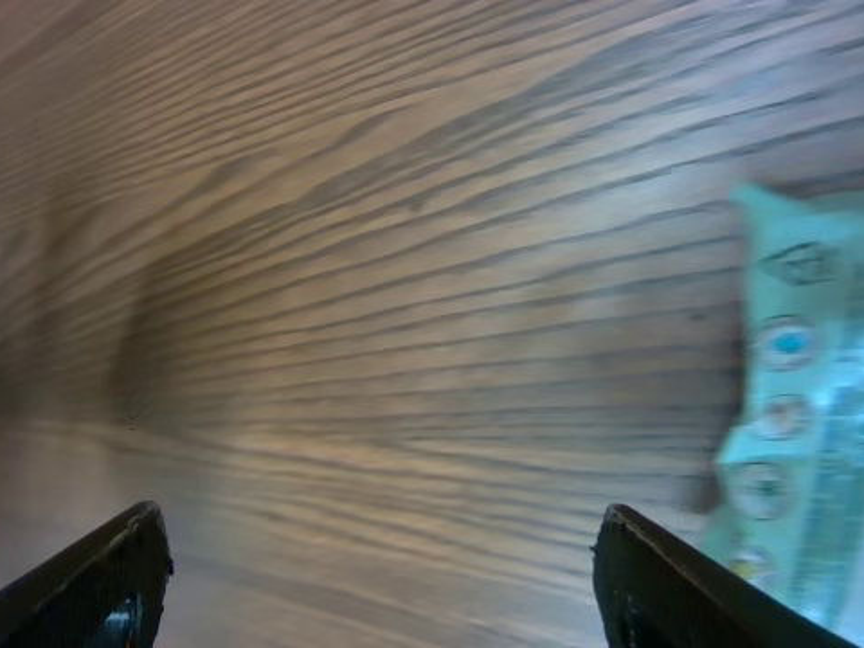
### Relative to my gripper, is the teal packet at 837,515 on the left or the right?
right

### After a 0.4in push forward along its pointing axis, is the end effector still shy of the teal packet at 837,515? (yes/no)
yes

